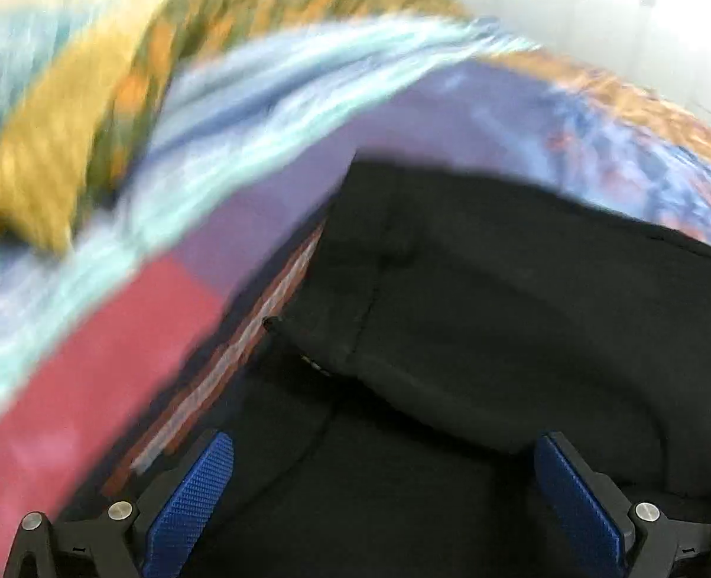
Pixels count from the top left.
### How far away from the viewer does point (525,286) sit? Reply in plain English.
In this image, the depth of point (525,286) is roughly 16.1cm.

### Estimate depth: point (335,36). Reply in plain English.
The photo places point (335,36) at a depth of 43.2cm.

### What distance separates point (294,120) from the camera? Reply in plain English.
The z-distance from the camera to point (294,120) is 32.4cm.

